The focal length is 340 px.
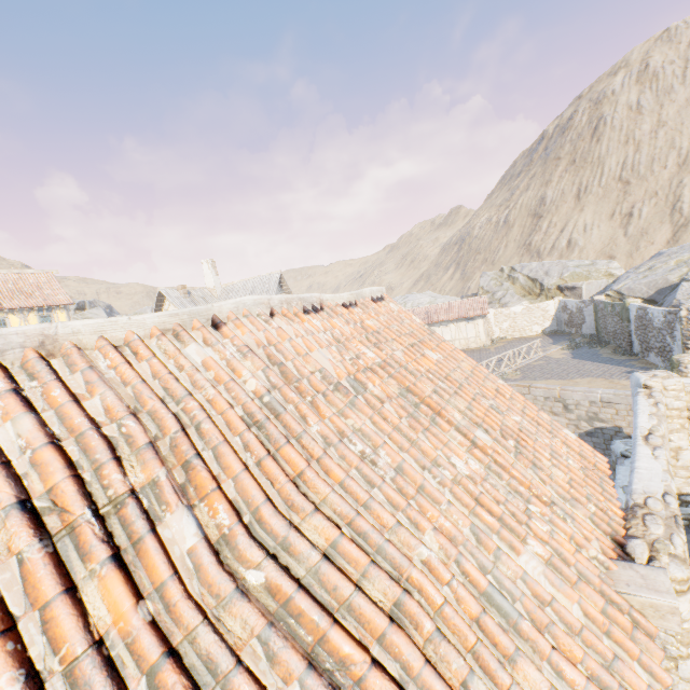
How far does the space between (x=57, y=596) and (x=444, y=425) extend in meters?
3.09

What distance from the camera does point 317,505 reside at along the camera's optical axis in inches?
83.7

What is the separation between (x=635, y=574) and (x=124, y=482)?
12.9ft

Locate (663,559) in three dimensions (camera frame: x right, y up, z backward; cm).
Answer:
(291, -196, -315)

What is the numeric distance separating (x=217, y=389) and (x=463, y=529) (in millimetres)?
2086

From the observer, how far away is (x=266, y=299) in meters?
3.70

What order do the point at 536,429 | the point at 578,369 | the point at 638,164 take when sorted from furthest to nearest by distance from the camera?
the point at 638,164, the point at 578,369, the point at 536,429

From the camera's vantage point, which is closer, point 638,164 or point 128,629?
point 128,629

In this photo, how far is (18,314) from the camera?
2373 cm

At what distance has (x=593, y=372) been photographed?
18.5m

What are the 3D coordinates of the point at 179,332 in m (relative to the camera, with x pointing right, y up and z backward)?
(-1.31, 0.10, -2.73)

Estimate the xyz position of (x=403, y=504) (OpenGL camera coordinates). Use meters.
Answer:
(0.41, -1.11, -2.40)

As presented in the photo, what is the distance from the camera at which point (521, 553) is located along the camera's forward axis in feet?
8.55

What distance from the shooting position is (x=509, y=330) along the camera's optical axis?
3388 cm

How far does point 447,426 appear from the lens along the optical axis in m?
3.55

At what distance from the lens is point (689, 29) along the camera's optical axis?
6350 cm

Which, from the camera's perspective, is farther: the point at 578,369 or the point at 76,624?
the point at 578,369

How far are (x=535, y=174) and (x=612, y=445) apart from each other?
8467cm

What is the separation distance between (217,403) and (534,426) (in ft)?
14.3

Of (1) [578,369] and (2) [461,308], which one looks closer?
(1) [578,369]

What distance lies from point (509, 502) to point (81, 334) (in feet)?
11.6

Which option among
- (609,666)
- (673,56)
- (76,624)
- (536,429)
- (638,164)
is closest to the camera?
(76,624)

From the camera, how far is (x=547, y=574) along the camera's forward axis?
255 centimetres
